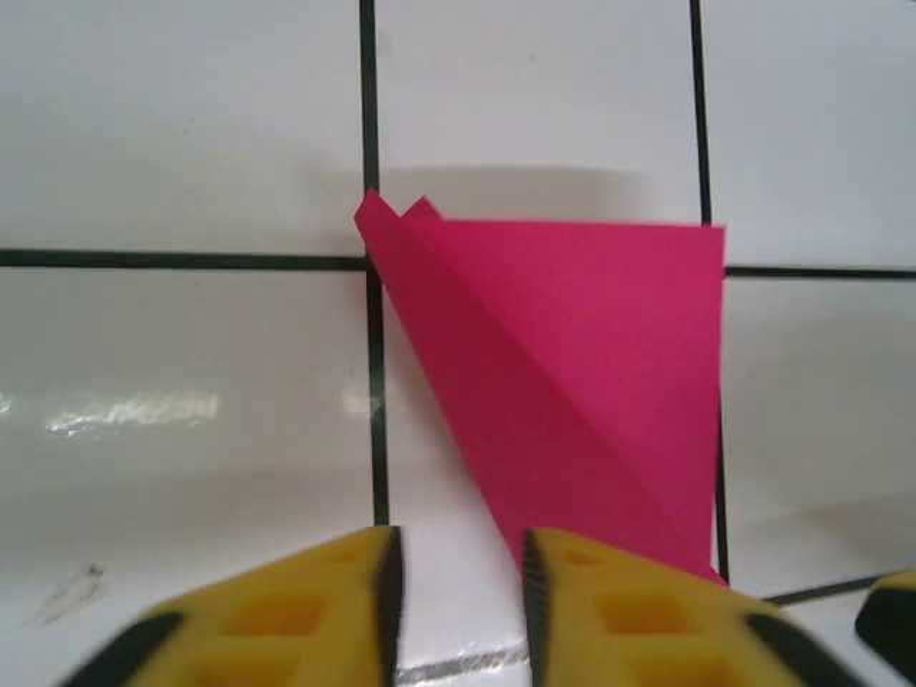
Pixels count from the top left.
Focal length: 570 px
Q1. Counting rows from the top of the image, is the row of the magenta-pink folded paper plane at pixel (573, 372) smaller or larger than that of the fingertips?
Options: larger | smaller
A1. smaller

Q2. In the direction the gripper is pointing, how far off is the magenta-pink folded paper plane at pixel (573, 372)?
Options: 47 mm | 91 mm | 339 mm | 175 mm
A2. 47 mm

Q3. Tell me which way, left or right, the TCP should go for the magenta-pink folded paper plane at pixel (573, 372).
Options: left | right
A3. right

